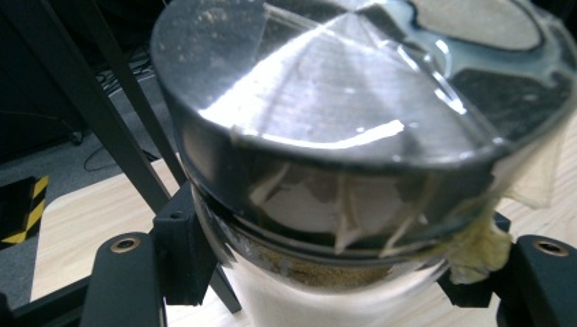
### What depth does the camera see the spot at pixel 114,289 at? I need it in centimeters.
5.6

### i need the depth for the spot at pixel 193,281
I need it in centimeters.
7.6

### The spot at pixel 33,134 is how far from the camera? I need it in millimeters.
1358

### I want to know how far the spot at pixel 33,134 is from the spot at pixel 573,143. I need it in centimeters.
184.7

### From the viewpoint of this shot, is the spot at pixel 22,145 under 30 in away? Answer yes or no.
No.

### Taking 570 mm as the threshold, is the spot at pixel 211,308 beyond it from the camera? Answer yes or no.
No.

